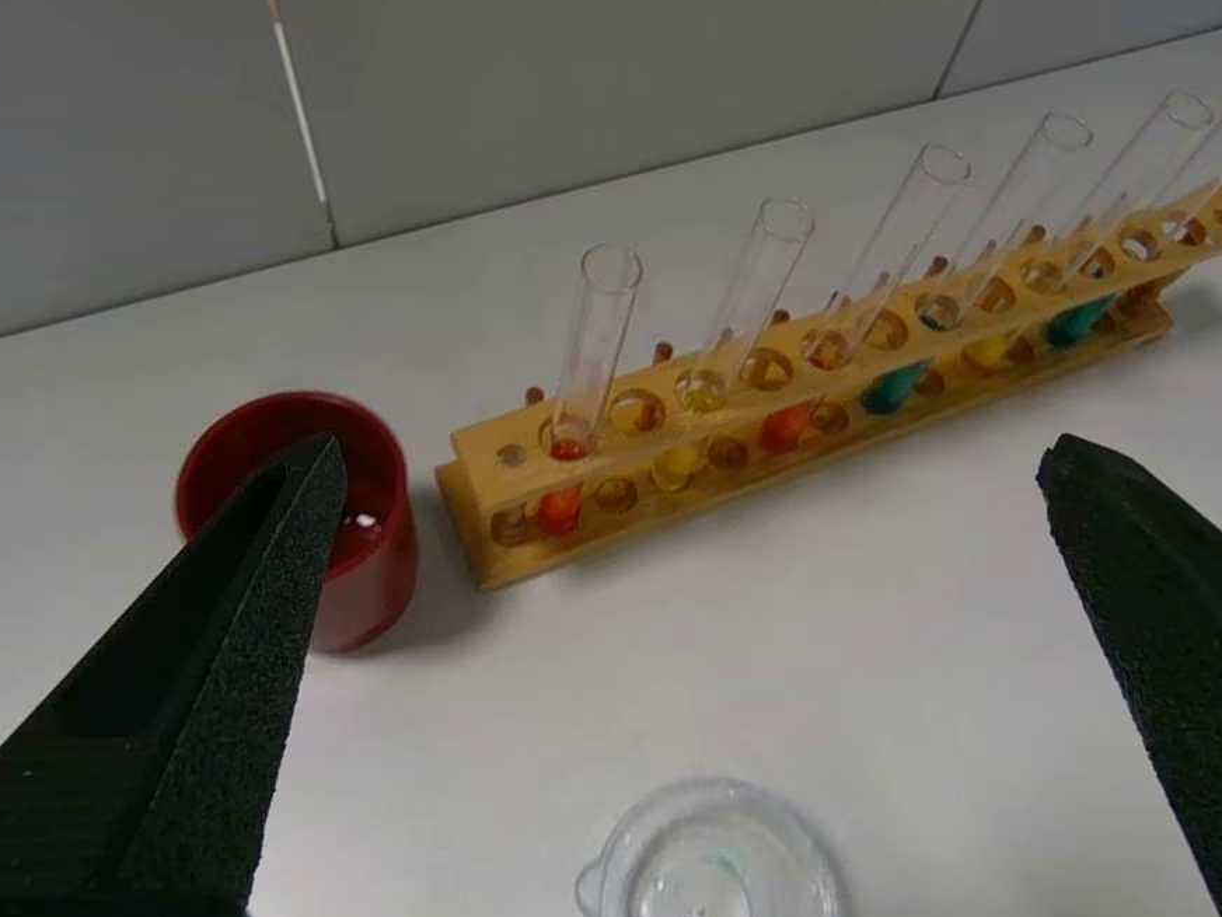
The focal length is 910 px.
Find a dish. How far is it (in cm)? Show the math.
Pixel: (714, 900)
Edges: (578, 876), (842, 876)
Size in pixels = 842 - 578 = 264 px
Actual size ≈ 10.8 cm
Depth = focal length · actual size / size in pixels = 910 · 10.8 / 264 = 37.2 cm
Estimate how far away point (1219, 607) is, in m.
0.09
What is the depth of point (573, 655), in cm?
40.2
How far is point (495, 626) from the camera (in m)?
0.41
